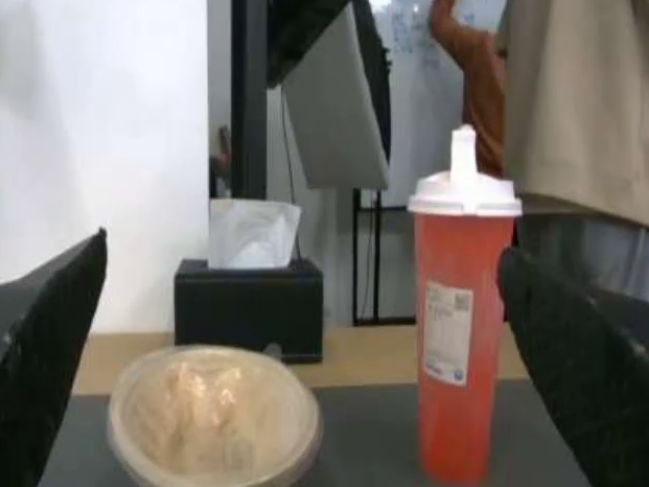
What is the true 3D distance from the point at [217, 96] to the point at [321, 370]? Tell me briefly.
Estimated: 228.9 cm.
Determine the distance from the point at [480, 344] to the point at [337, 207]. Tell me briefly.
Approximately 257.2 cm.
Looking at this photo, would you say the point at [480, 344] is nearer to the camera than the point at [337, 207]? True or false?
true
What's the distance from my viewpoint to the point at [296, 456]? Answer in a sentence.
The camera is 31.3 cm from the point at [296, 456].
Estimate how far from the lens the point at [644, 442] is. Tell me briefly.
Roughly 10.4 cm from the viewpoint.
